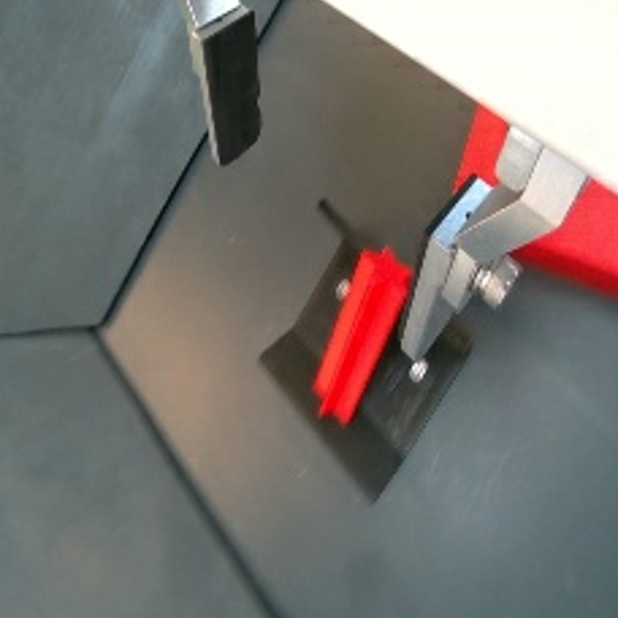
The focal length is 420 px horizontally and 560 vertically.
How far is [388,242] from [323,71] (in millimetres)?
135

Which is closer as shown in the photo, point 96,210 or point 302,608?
point 302,608

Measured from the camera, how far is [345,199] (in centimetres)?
36.2

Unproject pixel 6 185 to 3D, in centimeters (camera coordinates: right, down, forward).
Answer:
(-28.2, -8.6, 38.3)

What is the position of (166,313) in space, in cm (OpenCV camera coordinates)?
(-14.1, 0.3, 41.4)

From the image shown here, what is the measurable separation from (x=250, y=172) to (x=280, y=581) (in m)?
0.272

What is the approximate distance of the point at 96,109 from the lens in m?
0.384

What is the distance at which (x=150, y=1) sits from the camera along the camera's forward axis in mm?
371

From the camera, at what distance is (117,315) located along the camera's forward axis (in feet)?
1.430

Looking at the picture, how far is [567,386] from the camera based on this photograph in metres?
0.292

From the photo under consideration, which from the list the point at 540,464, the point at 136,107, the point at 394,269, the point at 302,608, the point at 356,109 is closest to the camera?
the point at 394,269

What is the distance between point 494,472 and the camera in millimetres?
303

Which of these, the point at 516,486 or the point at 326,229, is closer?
the point at 516,486

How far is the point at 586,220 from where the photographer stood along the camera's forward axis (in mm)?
254

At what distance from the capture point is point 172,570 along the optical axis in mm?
342

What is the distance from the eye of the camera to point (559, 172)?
0.265 ft

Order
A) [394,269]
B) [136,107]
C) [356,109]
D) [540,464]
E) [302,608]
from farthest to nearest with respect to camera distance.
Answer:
[136,107]
[356,109]
[302,608]
[540,464]
[394,269]

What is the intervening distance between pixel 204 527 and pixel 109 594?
8.0 cm

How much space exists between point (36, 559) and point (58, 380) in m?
0.128

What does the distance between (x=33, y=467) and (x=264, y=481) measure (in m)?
0.202

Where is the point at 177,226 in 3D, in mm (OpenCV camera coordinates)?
(-132, -62, 420)

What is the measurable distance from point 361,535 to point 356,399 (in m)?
0.088

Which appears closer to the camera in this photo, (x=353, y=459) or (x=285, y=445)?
(x=353, y=459)
